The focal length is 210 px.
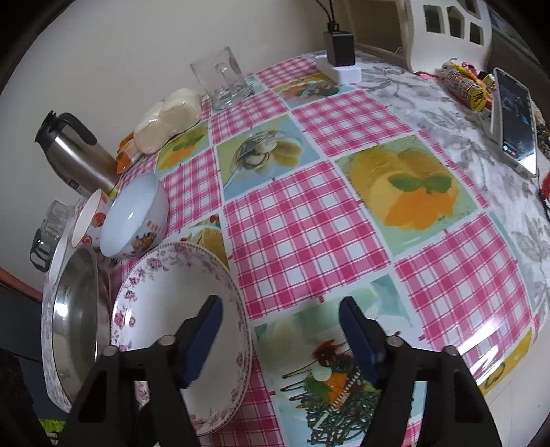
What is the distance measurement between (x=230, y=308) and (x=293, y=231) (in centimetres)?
8.4

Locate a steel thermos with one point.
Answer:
[75,158]

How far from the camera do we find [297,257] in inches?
6.75

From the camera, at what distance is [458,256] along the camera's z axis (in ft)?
0.42

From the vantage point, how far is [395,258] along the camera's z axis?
0.480 ft

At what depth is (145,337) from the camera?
0.18m

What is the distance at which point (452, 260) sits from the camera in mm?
128

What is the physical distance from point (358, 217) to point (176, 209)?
8.45 inches

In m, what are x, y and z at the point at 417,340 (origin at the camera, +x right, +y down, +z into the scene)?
(0.099, 0.070, 0.115)

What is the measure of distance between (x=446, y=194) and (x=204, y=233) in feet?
0.82

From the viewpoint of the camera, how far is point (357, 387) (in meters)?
0.12

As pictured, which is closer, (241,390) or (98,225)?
(241,390)

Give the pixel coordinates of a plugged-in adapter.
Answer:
[339, 47]

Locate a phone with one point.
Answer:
(516, 120)

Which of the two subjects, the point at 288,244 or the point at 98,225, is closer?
the point at 288,244

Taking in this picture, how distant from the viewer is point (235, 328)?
0.15 metres

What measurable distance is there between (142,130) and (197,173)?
0.19 m

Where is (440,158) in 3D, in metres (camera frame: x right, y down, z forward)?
(0.176, -0.091, 0.166)

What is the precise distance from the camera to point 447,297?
11.8cm

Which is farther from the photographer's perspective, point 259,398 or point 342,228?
point 342,228

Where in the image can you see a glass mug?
(220, 75)
